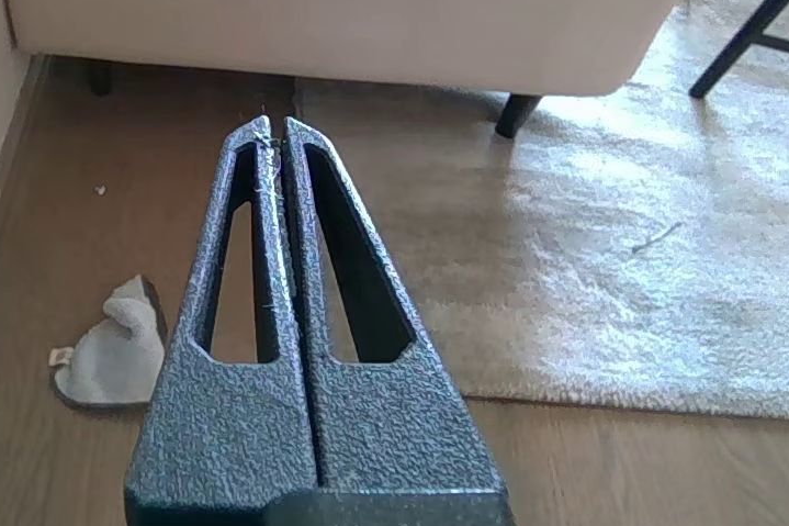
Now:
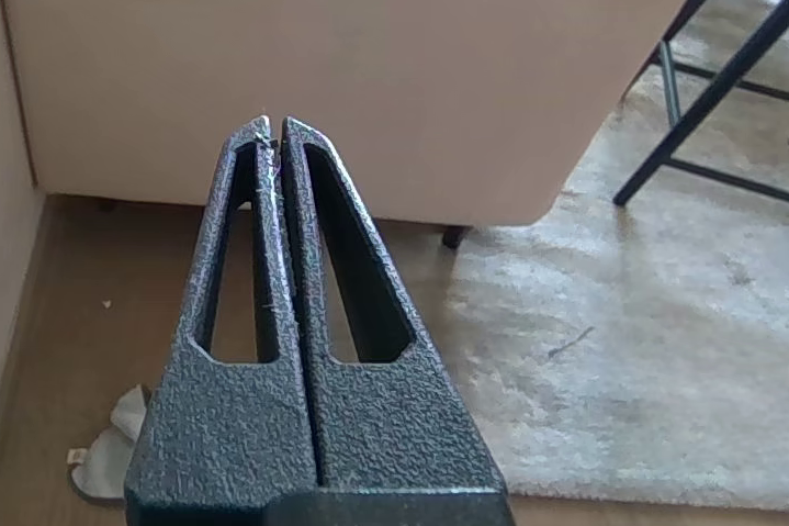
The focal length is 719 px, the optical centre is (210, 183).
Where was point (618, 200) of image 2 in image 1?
[694, 93]
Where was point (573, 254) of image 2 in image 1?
[649, 146]
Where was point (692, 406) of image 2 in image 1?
out of view
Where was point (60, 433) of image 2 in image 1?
[41, 330]
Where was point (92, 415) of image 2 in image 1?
[80, 310]
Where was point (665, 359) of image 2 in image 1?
[770, 258]
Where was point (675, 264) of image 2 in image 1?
[769, 158]
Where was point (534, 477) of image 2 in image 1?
[629, 385]
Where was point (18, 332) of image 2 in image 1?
out of view
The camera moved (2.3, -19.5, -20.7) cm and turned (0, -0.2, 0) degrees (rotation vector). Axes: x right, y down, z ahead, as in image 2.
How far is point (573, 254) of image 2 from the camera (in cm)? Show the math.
Match in image 1: (649, 146)
Lens distortion: small
With the camera's turn undone = (649, 146) rotated by (0, 0.2, 0) degrees = (652, 146)
Shift in y = 146 − 254 = -108 px
Pixels from centre = 146 − 183 = -37 px
Depth = (focal length × move down − pixels from centre × move ahead) / shift = (719 × (-19.5) − (-37) × (-20.7)) / (-108) = (-14020.5 − 765.9) / (-108) = -14786.4 / (-108) = 136.9 cm
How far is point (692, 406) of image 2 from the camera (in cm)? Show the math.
Match in image 1: out of view, so can't triangulate
Depth by eye ≈ 116.0 cm
